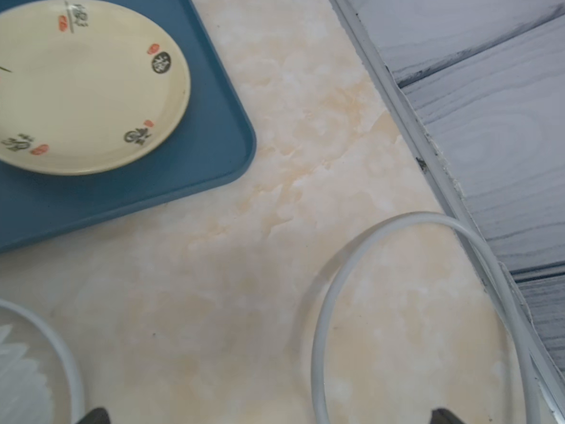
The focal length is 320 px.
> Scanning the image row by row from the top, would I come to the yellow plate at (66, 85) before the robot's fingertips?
Yes.
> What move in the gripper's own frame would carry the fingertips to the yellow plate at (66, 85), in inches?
Reaching the yellow plate at (66, 85) means the fingers travel 5.6 in left, 2.7 in up and 6.8 in forward.
